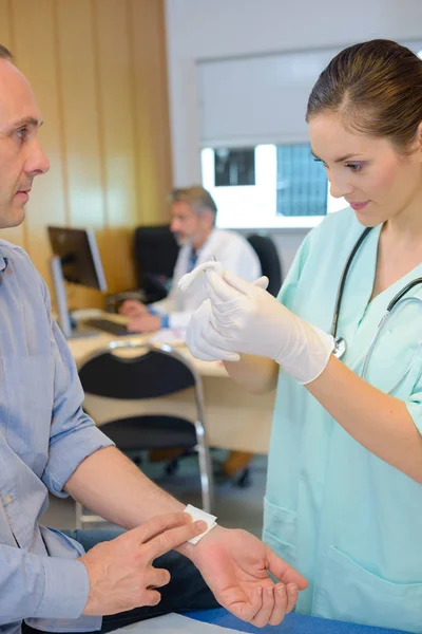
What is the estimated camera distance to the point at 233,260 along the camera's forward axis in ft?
10.9

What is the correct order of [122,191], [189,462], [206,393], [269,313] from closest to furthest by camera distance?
[269,313], [206,393], [189,462], [122,191]

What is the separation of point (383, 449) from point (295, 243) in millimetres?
3802

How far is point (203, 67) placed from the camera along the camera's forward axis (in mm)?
4711

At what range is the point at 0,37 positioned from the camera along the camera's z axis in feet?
10.7

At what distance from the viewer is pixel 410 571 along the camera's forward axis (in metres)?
1.10

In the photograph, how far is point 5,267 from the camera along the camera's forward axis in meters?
1.15

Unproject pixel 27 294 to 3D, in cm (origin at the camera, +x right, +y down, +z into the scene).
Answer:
(-33, -4, 117)

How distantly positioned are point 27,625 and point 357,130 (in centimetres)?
94

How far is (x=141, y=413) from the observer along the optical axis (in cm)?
295

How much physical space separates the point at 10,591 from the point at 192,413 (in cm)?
198

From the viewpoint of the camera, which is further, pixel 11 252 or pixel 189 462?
pixel 189 462

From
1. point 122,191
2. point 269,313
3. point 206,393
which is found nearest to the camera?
point 269,313

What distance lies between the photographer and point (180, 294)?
3.53m

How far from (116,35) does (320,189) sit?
172 cm

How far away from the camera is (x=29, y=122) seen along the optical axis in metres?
1.08

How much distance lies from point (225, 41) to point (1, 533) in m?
4.24

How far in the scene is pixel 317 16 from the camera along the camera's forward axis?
14.1 feet

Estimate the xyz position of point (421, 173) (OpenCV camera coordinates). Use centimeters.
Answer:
(36, -25, 113)

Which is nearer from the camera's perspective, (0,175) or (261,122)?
(0,175)

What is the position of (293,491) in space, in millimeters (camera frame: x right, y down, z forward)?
(161, 339, 1269)

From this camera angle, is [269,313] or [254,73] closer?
[269,313]

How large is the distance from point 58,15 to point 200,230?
58.3 inches
